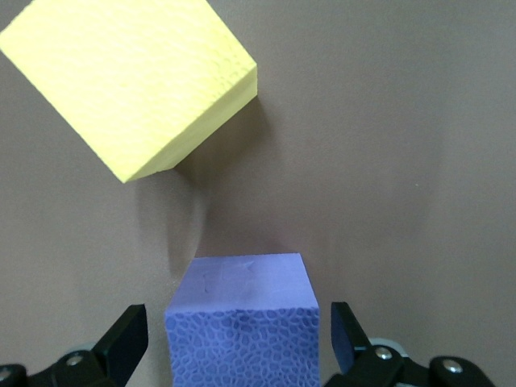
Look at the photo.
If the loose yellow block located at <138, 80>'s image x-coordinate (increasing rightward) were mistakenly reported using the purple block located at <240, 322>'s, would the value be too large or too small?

Too large

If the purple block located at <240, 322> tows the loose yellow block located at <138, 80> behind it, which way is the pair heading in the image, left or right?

Right

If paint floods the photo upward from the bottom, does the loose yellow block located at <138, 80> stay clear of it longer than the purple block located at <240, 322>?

Yes

